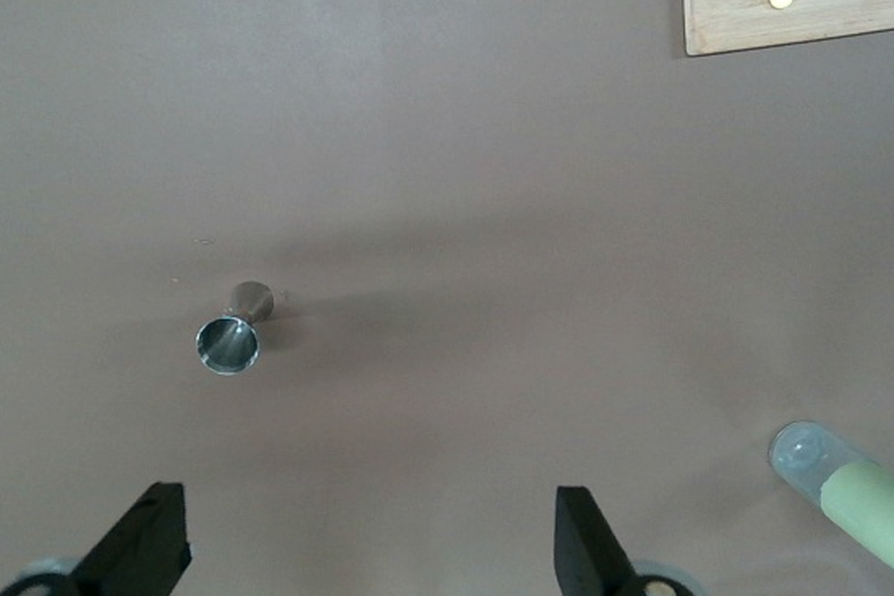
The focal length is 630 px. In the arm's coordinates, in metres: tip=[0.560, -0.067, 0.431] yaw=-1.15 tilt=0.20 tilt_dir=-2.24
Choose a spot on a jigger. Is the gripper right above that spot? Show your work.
Jigger: pixel (225, 340)
Where the gripper would land: (359, 204)
Error right in the image ≈ -0.112 m
Error up in the image ≈ -0.090 m
Image right, in the arm's axes = (cos(yaw), sin(yaw)) = (cos(-1.15), sin(-1.15)) = (0.408, -0.913)
Image up, in the arm's axes = (-sin(yaw), cos(yaw)) = (0.913, 0.408)
Move = error right × image right + error up × image up = -0.112 × (0.408, -0.913) + (-0.090) × (0.913, 0.408) = (-0.128, 0.066) m
New position = tip + move = (0.560, -0.067) + (-0.128, 0.066) = (0.432, -0.001) m
Length of the move = √((-0.128)² + 0.066²) = 0.144 m
Lined up (within 0.02 m)? 0.144 ≥ 0.02, so no
